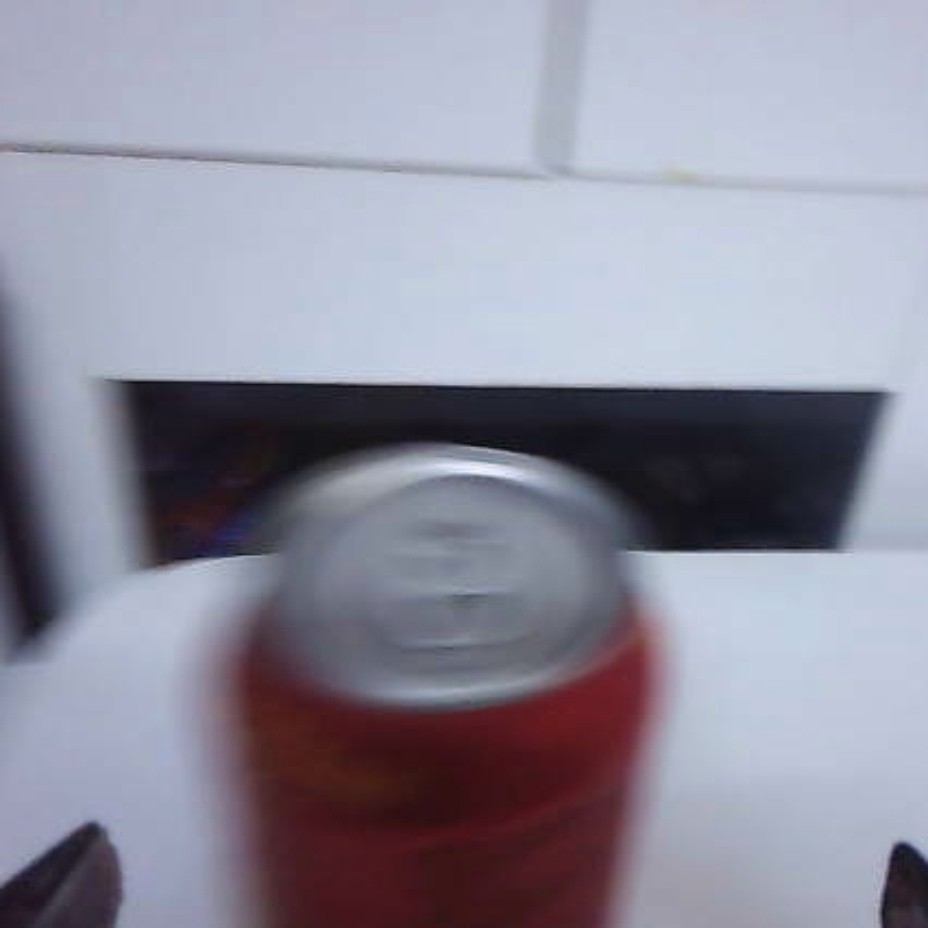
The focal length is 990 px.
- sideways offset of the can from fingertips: 10 millimeters to the left
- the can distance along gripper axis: 33 millimeters
